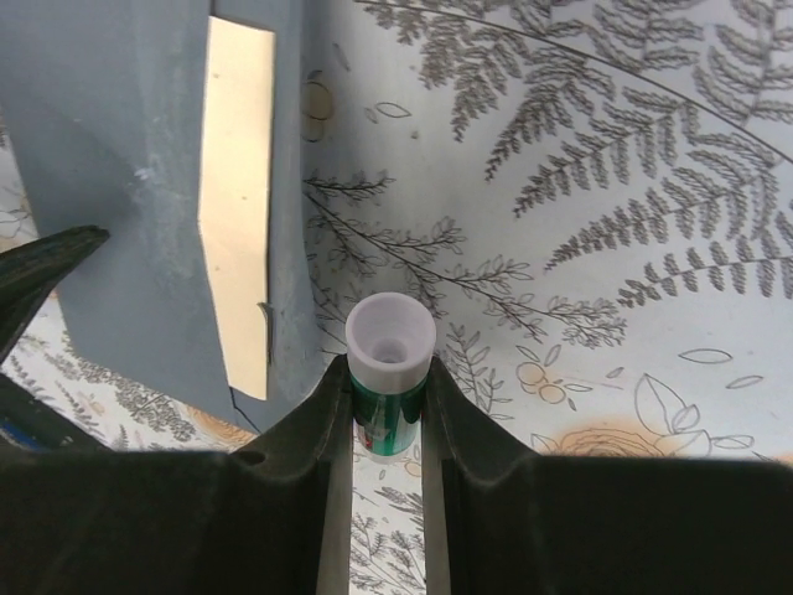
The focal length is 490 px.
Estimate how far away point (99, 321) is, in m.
0.224
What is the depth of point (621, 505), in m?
0.032
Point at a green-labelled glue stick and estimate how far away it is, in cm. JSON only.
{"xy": [389, 329], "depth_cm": 11.0}
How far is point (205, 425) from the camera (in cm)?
24.5
